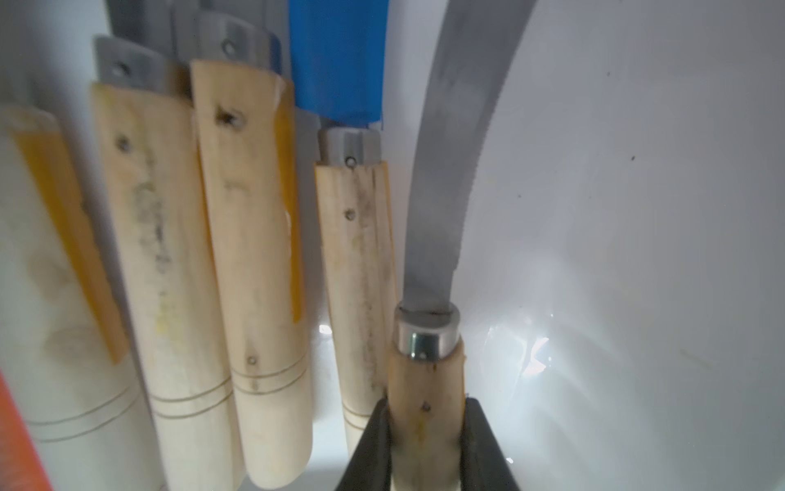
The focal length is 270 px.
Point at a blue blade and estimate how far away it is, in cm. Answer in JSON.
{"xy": [336, 29], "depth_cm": 7.6}
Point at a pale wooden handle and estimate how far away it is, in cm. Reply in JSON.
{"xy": [143, 121], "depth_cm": 6.7}
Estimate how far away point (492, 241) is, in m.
0.110
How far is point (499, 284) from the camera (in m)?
0.119
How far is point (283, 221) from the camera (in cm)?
8.6
